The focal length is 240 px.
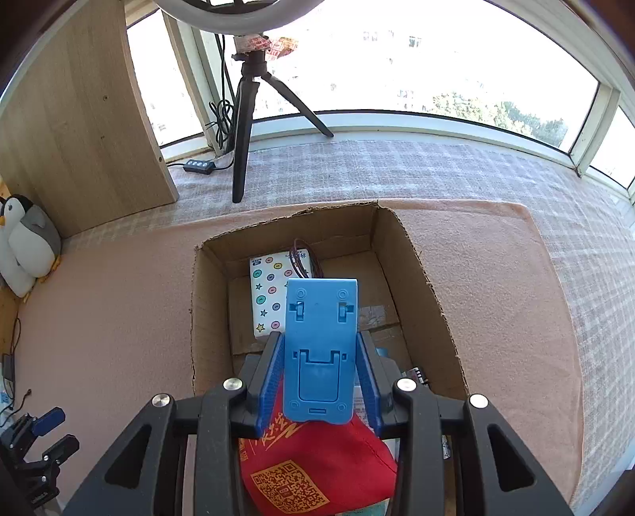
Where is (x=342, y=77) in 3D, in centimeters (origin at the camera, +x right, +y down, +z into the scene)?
(4.0, -33.4, 31.2)

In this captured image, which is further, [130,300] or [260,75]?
[130,300]

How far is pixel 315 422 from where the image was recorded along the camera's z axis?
0.376ft

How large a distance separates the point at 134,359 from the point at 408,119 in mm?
551

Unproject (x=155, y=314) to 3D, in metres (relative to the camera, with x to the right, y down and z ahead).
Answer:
(-0.186, 0.045, 0.233)

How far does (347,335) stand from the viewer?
11.9 cm

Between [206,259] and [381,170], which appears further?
[381,170]

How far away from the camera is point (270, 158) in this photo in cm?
34.5

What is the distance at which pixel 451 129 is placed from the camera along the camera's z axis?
35.2cm

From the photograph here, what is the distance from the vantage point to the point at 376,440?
0.121 meters

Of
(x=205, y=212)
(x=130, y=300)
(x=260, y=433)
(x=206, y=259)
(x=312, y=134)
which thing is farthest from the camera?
(x=312, y=134)

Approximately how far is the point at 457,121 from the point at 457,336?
423 mm

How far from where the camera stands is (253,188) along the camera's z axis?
0.314 metres

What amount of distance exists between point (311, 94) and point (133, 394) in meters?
0.507

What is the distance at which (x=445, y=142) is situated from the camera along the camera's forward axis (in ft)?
1.149

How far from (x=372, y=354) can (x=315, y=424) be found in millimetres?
56

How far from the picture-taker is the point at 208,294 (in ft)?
0.621

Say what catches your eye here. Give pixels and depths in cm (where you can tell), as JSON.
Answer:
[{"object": "blue plastic phone stand", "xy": [319, 349], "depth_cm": 11.8}, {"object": "open cardboard box", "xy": [210, 309], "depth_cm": 18.9}, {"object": "black tripod", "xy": [245, 118], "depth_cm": 24.1}, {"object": "QR code", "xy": [289, 488]}]
